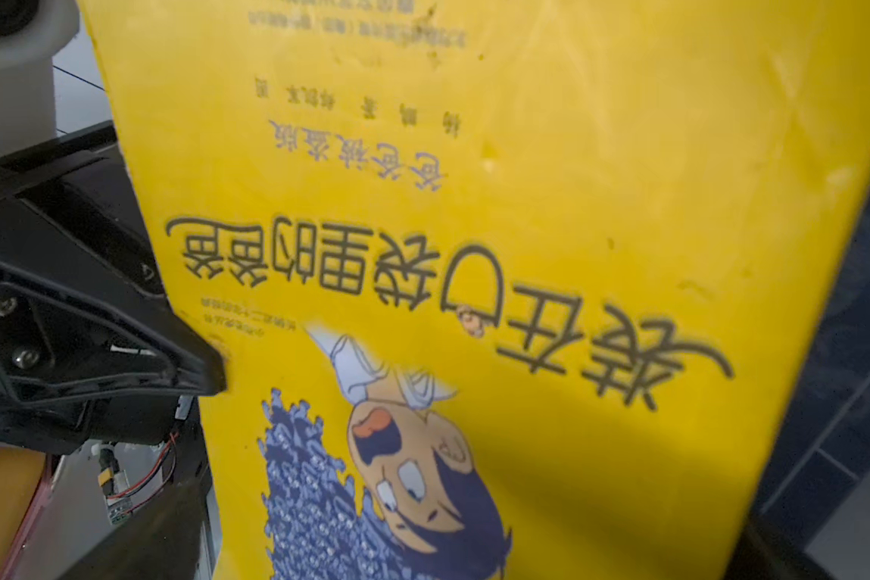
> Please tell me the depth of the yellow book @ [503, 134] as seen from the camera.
Depth: 76 mm.
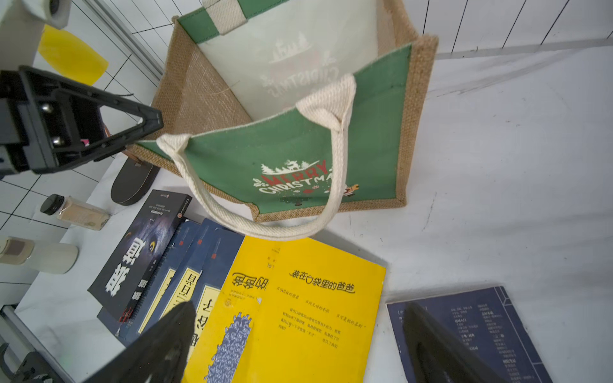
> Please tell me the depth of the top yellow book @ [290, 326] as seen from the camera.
Depth: 268 mm.
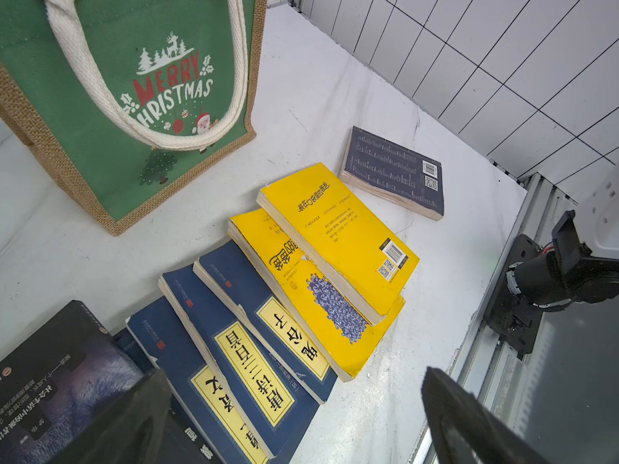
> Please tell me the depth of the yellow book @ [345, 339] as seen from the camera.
Depth: 280 mm.
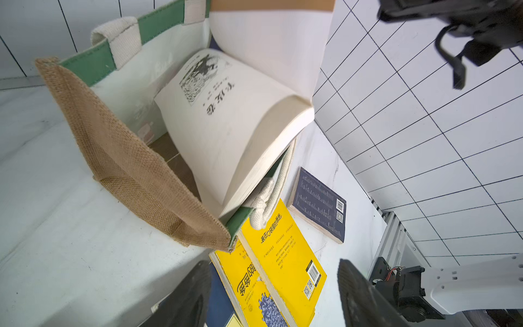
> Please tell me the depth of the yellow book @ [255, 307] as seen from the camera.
Depth: 303 mm.
